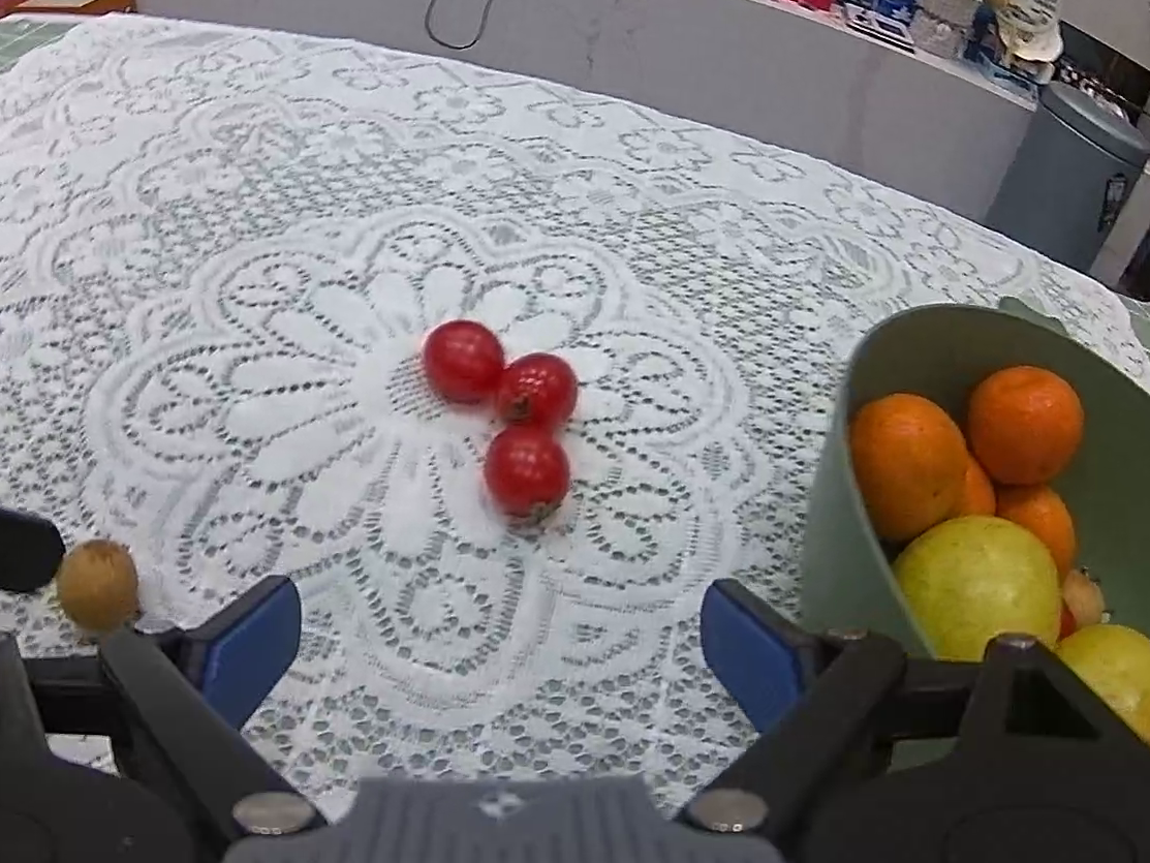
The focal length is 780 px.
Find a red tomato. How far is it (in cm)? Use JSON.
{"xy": [460, 350], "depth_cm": 28.1}
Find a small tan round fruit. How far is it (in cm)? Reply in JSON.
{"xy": [98, 593], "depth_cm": 19.5}
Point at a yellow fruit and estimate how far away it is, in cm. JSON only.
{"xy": [976, 579], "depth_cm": 18.8}
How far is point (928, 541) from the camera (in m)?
0.21
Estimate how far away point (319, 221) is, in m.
0.37
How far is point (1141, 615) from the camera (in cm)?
22.1
